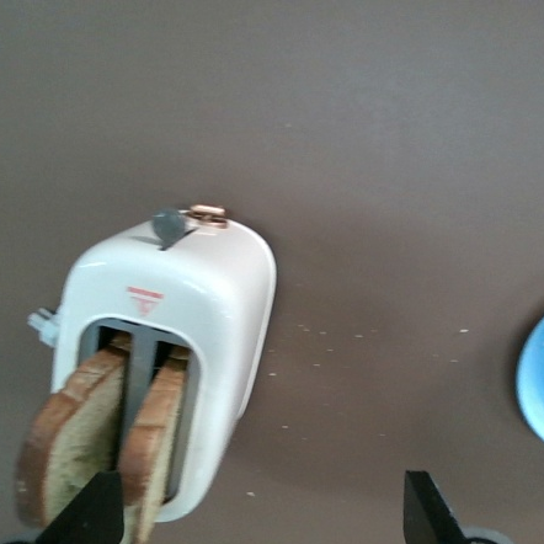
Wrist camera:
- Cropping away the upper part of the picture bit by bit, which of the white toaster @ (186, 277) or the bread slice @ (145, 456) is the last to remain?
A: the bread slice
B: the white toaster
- A
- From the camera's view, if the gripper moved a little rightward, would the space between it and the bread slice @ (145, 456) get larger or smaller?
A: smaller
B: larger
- B
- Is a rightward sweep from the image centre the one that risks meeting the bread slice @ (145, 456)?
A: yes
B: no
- B
